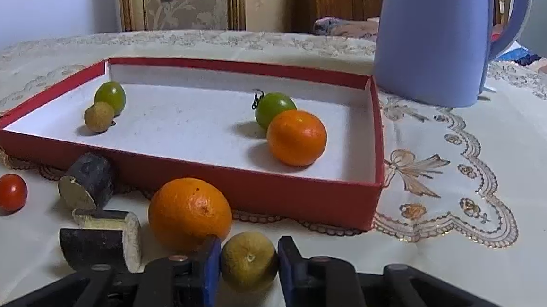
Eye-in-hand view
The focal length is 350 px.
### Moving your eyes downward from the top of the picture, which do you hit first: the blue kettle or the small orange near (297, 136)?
the blue kettle

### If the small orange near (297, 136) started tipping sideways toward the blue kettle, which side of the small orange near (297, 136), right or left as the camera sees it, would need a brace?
right

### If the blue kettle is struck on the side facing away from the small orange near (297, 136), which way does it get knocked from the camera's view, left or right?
left

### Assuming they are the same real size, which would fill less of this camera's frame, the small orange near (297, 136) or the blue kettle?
the blue kettle

